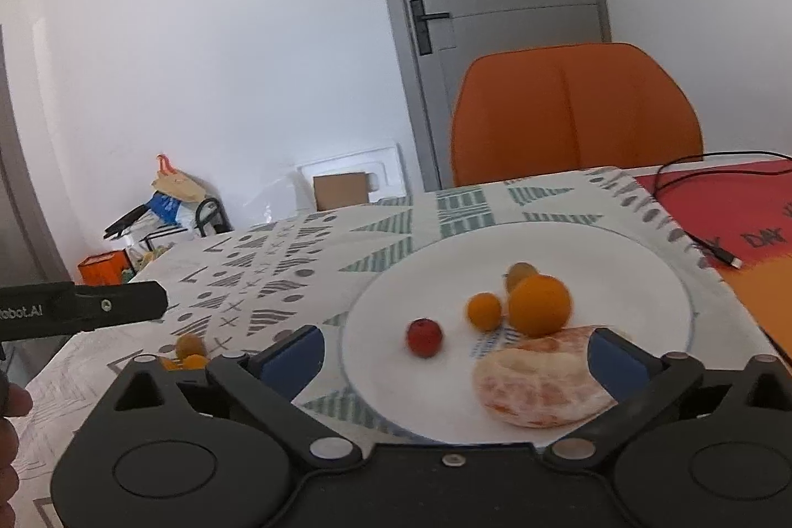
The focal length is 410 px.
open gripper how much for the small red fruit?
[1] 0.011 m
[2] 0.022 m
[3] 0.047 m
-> [2]
